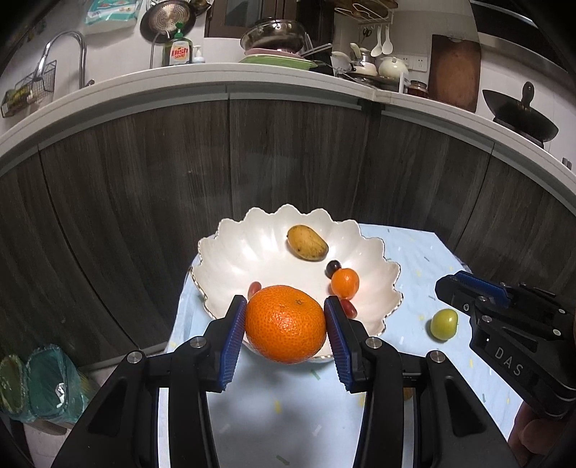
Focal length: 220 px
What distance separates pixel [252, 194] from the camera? approx. 51.0 centimetres
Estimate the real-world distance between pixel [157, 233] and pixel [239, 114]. approx. 30.4 centimetres
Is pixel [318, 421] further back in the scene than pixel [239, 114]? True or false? false
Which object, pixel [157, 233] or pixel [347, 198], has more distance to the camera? pixel [347, 198]
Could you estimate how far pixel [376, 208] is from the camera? approx. 67.3 centimetres
